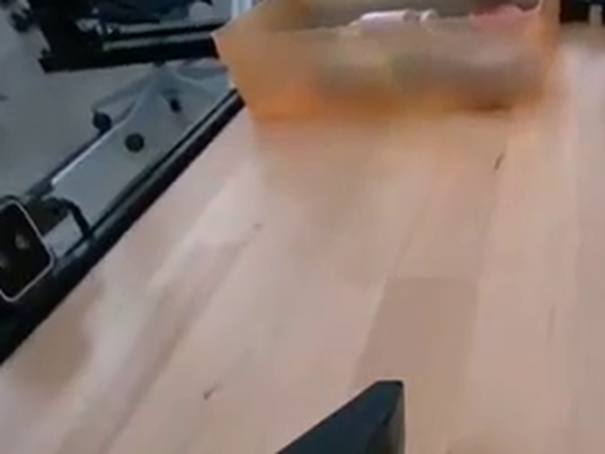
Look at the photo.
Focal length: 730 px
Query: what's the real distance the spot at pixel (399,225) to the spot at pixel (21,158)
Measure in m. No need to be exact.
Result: 3.08 meters.
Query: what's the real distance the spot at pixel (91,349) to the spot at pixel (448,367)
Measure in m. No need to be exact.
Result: 0.18 meters.
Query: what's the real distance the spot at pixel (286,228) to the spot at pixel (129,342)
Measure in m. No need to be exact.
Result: 0.11 meters.
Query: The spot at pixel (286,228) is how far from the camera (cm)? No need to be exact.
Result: 45 centimeters.
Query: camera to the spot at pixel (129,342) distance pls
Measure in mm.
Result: 382 millimeters.
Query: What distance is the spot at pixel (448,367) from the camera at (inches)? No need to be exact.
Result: 12 inches.
